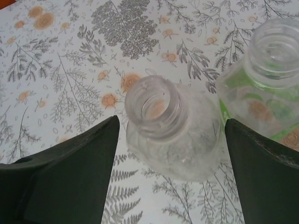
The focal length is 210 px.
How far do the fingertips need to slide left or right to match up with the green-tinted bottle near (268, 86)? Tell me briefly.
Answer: Measured left/right from the fingertips, the green-tinted bottle near (268, 86) sits 5.4 cm to the right.
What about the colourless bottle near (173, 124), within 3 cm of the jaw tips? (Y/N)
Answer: N
